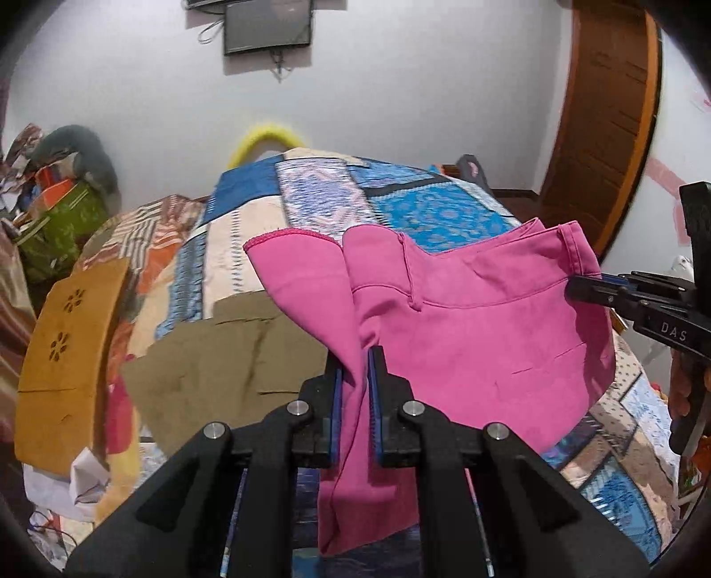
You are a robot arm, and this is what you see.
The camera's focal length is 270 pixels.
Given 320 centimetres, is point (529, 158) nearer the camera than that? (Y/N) Y
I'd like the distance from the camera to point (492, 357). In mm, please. Looks like 144 millimetres.
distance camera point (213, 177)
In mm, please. Roughly 1204 millimetres from the viewpoint.
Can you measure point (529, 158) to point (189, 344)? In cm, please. About 244.7 centimetres apart.
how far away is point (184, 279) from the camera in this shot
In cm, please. 42.1 centimetres.
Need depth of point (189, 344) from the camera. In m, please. I'd estimate 0.291 metres.
